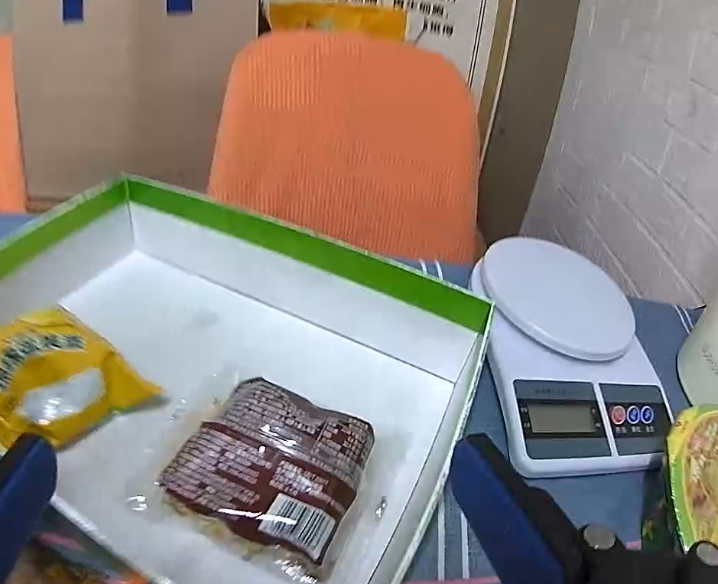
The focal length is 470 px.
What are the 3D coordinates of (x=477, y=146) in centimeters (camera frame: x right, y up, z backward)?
(17.1, 19.7, -61.9)

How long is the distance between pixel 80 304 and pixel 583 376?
357mm

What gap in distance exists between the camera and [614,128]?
0.67 meters

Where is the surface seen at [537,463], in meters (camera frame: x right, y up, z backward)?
(0.106, -0.094, -0.243)

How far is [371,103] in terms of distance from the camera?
58.8 centimetres

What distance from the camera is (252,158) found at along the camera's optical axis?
0.59m

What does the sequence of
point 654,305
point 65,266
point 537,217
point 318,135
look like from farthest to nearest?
point 537,217, point 318,135, point 654,305, point 65,266

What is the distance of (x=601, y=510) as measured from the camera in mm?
235

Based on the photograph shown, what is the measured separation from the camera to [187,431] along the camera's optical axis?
0.23 m

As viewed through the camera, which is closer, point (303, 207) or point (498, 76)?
point (303, 207)

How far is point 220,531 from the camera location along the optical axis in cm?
19.2

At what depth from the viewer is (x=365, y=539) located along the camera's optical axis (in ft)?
0.67

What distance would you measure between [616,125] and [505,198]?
0.37 m

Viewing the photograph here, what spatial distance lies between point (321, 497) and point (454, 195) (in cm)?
51.1

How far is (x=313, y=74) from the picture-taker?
0.57 metres

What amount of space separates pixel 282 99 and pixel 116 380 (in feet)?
1.52

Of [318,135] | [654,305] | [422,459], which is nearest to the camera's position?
[422,459]

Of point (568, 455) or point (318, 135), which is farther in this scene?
point (318, 135)

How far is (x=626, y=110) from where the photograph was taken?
633mm

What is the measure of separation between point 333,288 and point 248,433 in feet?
0.39

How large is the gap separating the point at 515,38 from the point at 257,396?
88.9 centimetres

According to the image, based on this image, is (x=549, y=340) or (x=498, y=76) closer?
(x=549, y=340)

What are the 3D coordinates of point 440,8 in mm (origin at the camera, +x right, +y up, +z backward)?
(186, 537, -783)
